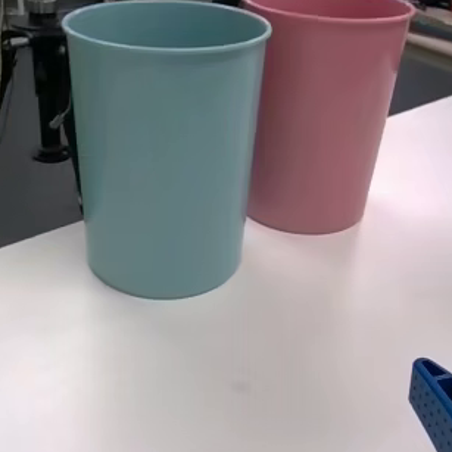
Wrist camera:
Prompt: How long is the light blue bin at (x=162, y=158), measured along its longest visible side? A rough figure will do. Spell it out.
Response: Twenty-seven centimetres.

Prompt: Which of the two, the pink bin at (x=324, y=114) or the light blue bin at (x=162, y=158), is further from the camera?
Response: The pink bin.

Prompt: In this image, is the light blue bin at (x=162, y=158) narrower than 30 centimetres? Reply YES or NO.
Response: YES.

